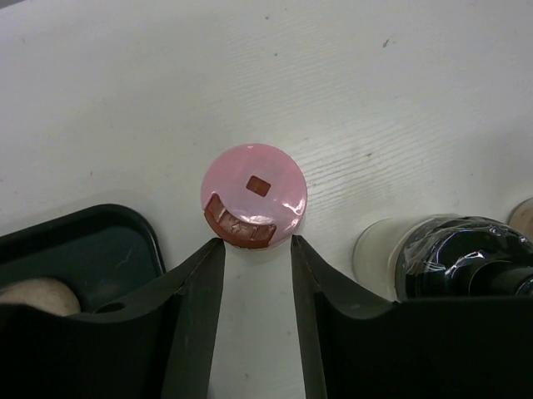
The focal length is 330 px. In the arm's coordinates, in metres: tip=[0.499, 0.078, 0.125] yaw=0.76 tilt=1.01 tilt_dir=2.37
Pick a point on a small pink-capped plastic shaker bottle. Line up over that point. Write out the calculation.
Small pink-capped plastic shaker bottle: at (254, 195)
Where the gripper would land: (256, 244)
Offset right in the image ≈ 0.001 m
Offset up in the image ≈ 0.021 m
Image right, in the arm's axes = (cos(yaw), sin(yaw)) = (cos(0.76), sin(0.76)) = (0.725, 0.689)
Image up, in the arm's axes = (-sin(yaw), cos(yaw)) = (-0.689, 0.725)
Move = offset right * image right + offset up * image up = 0.001 * (0.725, 0.689) + 0.021 * (-0.689, 0.725) = (-0.014, 0.016) m
New position = tip + move = (0.499, 0.078) + (-0.014, 0.016) = (0.485, 0.094) m
Length of the move = sqrt((-0.014)^2 + 0.016^2) = 0.021 m
Lined up already (within 0.02 m)? 0.021 >= 0.02, so no
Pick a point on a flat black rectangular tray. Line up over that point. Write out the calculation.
Flat black rectangular tray: at (84, 241)
Where the gripper would land: (256, 244)
Offset right in the image ≈ -0.145 m
Offset up in the image ≈ 0.006 m
Image right, in the arm's axes = (cos(yaw), sin(yaw)) = (cos(0.76), sin(0.76)) = (0.725, 0.689)
Image up, in the arm's axes = (-sin(yaw), cos(yaw)) = (-0.689, 0.725)
Move = offset right * image right + offset up * image up = -0.145 * (0.725, 0.689) + 0.006 * (-0.689, 0.725) = (-0.109, -0.096) m
New position = tip + move = (0.499, 0.078) + (-0.109, -0.096) = (0.390, -0.018) m
Length of the move = sqrt((-0.109)^2 + (-0.096)^2) = 0.145 m
Lined up already (within 0.02 m)? 0.145 >= 0.02, so no
